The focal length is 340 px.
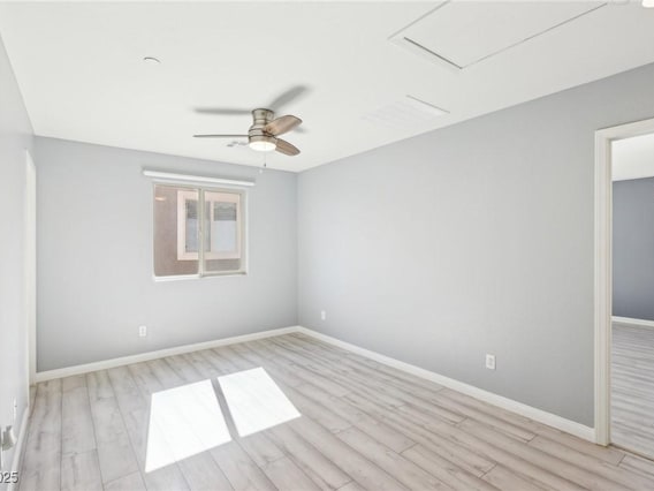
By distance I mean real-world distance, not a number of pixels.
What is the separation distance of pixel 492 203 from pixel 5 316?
3.53m

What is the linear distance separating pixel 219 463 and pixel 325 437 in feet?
2.45

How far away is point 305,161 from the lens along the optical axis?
188 inches

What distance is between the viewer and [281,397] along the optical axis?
3.16 m

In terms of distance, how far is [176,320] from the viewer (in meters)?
4.35

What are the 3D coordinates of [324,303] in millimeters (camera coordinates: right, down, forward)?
(-45, 848, 5000)

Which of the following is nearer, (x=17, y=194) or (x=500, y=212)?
(x=17, y=194)

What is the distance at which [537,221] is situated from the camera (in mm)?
2760

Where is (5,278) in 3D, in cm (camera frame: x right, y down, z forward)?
(-178, 18, 186)

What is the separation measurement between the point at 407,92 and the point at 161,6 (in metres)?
1.72

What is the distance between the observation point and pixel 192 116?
3050 mm

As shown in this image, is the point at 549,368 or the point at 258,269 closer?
the point at 549,368

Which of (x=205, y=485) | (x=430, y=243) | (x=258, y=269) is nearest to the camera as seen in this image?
(x=205, y=485)

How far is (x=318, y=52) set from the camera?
2042mm

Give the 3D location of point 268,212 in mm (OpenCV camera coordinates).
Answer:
(-888, -500, 5200)

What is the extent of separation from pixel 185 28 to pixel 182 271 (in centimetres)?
384

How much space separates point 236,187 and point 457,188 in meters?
3.00

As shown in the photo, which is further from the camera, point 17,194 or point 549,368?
point 549,368

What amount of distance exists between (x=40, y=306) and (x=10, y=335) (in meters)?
1.77

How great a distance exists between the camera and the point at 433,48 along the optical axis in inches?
80.3

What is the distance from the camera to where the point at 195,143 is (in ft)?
12.6

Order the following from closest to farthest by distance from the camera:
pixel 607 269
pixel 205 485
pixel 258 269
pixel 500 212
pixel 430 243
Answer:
pixel 205 485 < pixel 607 269 < pixel 500 212 < pixel 430 243 < pixel 258 269

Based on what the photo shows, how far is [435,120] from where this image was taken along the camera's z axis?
3.22 metres
